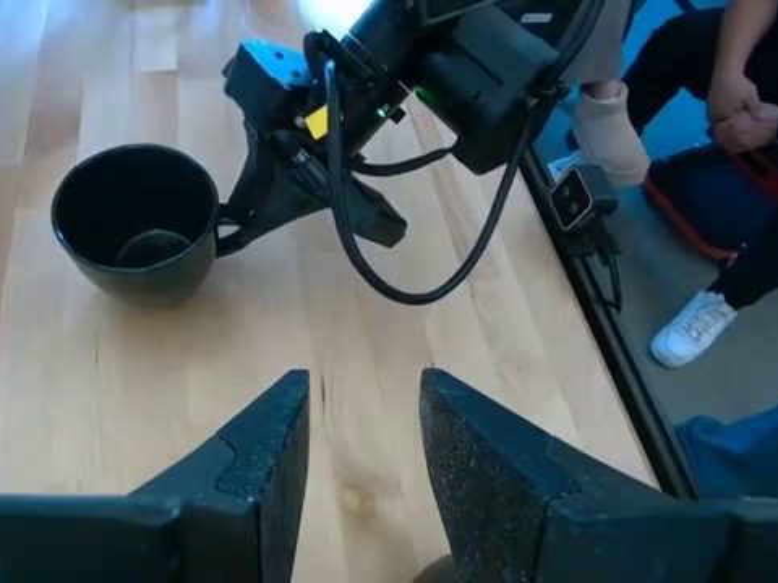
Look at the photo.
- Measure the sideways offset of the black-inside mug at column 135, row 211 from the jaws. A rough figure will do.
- left: 15cm
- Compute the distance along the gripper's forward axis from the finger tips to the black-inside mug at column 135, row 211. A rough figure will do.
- 32cm
